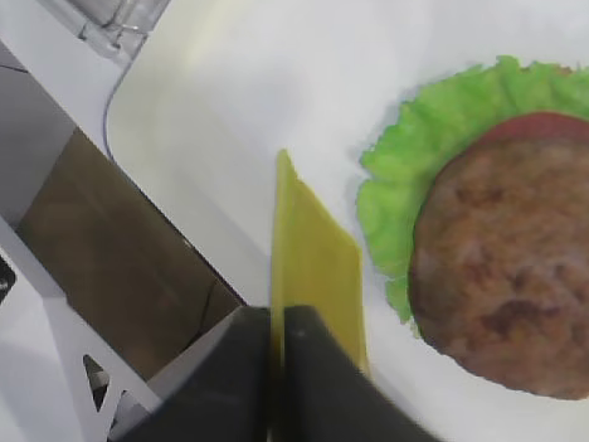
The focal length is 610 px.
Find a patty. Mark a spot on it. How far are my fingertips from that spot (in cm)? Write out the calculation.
Where the fingertips would meet: at (276, 396), depth: about 11.9 cm
Patty: at (544, 267), depth: about 20.9 cm
Forward = object depth - fingertip depth = 20.9 - 11.9 = 9.0 cm
Right of the fingertips: about 9.0 cm
Down from the fingertips: about -1.9 cm
Straight-line distance = sqrt(forward^2 + right^2 + down^2) = sqrt(9.0^2 + 9.0^2 + (-1.9)^2) = 12.9 cm
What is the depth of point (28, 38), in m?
0.373
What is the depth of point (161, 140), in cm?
32.6
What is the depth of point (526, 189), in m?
0.208
